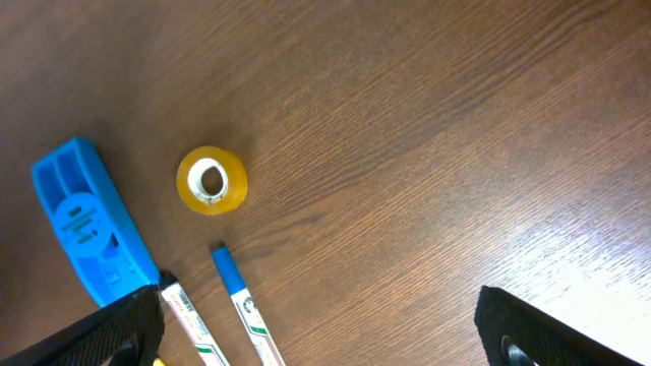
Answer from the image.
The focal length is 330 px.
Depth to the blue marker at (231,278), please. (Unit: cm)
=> About 27.0 cm
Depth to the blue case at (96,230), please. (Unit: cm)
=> About 27.0 cm
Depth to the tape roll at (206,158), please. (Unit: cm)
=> About 26.8 cm
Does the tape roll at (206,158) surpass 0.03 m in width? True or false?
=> True
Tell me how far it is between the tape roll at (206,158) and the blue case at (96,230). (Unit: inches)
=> About 4.4 in
